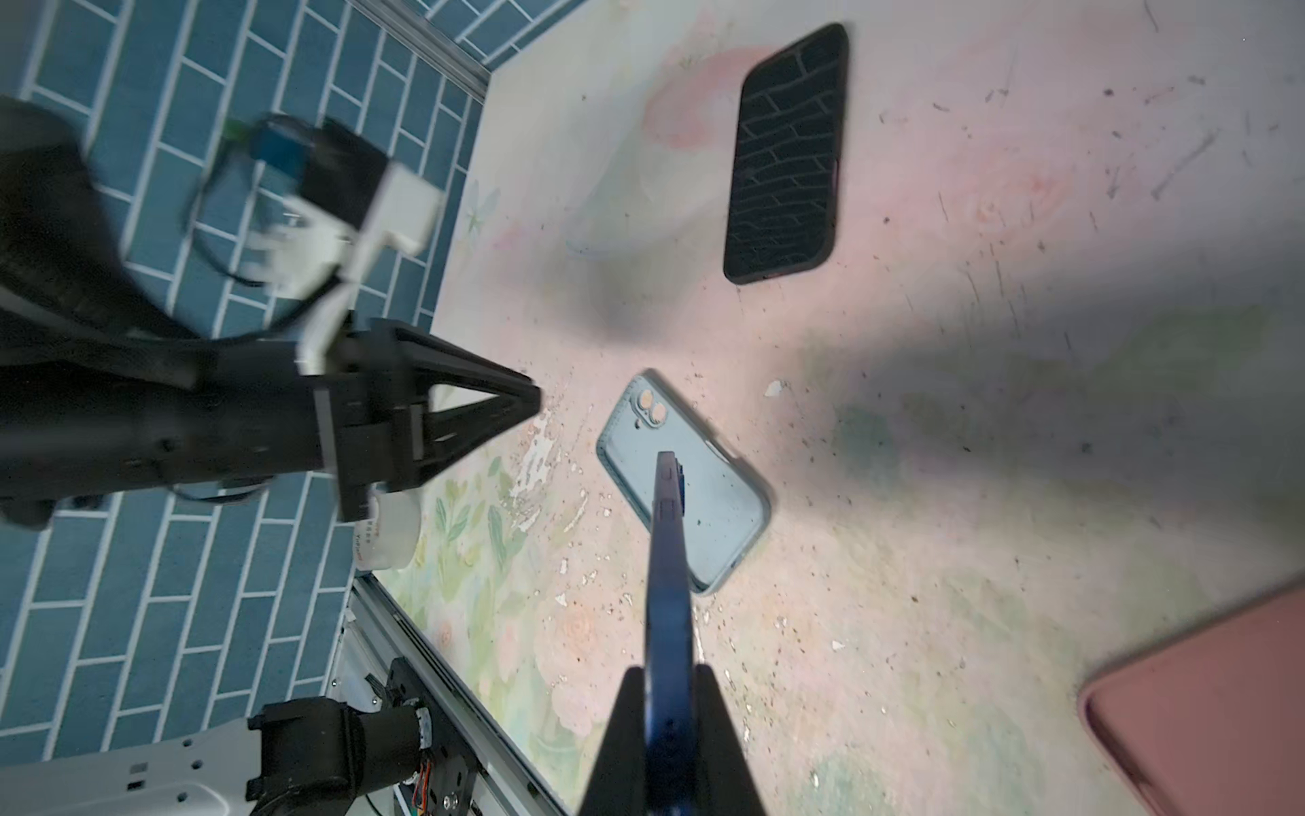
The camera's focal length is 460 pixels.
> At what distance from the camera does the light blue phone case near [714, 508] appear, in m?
0.298 meters.
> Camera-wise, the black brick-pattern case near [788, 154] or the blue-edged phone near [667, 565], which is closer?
The blue-edged phone.
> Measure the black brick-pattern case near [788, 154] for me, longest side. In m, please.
0.152 meters.
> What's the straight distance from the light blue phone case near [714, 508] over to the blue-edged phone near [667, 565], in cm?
21.9 centimeters.
